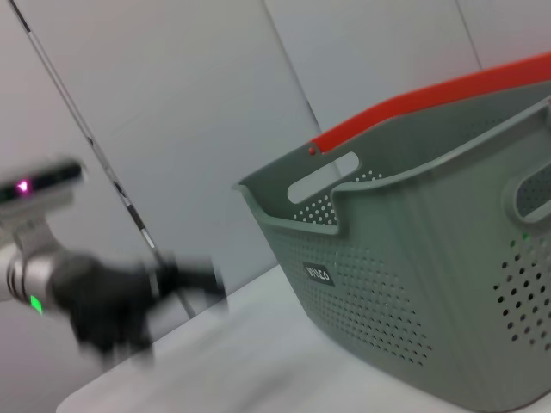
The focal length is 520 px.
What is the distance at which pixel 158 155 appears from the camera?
0.85 meters

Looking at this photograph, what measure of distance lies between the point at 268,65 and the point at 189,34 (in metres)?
0.14

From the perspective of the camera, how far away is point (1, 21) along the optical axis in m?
0.75

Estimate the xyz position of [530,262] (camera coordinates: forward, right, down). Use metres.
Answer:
(0.343, 0.163, 0.036)

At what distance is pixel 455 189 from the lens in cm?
31.6

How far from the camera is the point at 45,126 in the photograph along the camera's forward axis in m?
0.79

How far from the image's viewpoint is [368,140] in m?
0.69

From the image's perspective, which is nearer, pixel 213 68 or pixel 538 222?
pixel 538 222

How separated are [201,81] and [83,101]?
186 millimetres

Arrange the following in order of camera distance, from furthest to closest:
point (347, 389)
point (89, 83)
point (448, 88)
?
point (89, 83) > point (448, 88) > point (347, 389)

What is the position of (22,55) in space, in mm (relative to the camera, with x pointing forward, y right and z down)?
(767, -376, -222)

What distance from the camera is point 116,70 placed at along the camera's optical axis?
812mm

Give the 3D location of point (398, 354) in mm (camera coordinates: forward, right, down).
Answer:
(429, 96, 121)

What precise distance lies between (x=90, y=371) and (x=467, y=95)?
2.283ft

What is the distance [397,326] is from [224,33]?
2.034 feet

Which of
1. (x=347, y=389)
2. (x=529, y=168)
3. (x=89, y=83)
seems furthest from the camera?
(x=89, y=83)

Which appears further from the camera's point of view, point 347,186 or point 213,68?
point 213,68

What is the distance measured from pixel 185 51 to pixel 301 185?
300mm

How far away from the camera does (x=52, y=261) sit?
452 millimetres

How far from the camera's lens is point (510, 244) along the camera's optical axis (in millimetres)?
334

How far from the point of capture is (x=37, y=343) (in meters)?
0.82

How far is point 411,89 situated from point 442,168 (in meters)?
0.41

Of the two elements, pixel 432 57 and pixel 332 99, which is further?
pixel 332 99
